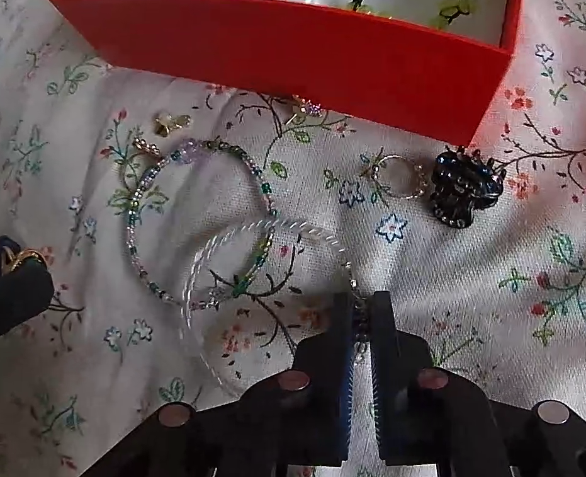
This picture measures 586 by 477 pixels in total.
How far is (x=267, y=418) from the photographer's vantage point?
7.1 centimetres

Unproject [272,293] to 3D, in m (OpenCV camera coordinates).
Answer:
(-0.007, 0.018, 0.129)

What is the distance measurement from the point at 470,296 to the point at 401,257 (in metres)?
0.03

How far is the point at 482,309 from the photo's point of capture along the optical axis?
0.11 metres

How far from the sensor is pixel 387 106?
12.0cm

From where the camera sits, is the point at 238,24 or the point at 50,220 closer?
the point at 238,24

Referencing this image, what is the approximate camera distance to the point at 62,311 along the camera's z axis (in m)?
0.15

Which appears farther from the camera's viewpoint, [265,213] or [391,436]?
[265,213]

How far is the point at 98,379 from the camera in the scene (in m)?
0.14

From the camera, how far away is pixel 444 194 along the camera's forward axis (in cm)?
11.7

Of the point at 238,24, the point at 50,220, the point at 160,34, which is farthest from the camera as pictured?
the point at 50,220

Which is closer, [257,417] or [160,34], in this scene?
[257,417]

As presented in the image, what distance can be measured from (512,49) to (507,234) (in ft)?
0.21

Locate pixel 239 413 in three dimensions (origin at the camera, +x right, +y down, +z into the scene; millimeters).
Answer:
(-12, 35, 73)

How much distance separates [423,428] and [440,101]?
0.294ft

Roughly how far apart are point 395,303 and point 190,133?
103 mm

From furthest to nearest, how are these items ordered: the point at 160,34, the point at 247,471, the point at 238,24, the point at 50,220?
the point at 50,220 → the point at 160,34 → the point at 238,24 → the point at 247,471

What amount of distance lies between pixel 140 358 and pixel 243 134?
3.75 inches

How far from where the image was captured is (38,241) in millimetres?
159

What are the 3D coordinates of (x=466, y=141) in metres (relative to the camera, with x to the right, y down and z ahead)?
(0.059, -0.033, 0.121)

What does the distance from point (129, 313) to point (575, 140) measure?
18.5 centimetres

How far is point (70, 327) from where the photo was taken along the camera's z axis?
14.5 cm

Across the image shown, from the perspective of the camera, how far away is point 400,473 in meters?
0.11
